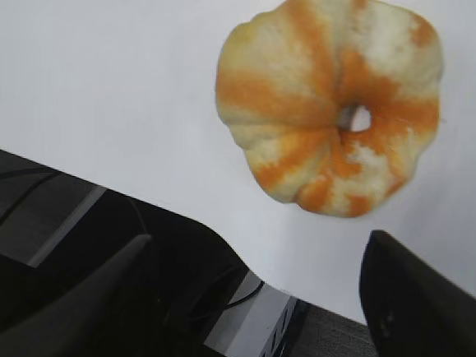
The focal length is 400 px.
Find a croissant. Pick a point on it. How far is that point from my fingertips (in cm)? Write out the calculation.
Where the fingertips would meet: pixel (260, 267), depth: about 12.1 cm
Croissant: pixel (324, 99), depth: about 15.8 cm
Forward = object depth - fingertip depth = 15.8 - 12.1 = 3.7 cm
Right of the fingertips: about 2.4 cm
Down from the fingertips: about -5.8 cm
Straight-line distance = sqrt(forward^2 + right^2 + down^2) = sqrt(3.7^2 + 2.4^2 + (-5.8)^2) = 7.3 cm
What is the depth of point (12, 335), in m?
0.072
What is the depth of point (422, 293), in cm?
8.5
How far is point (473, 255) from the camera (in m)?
0.199
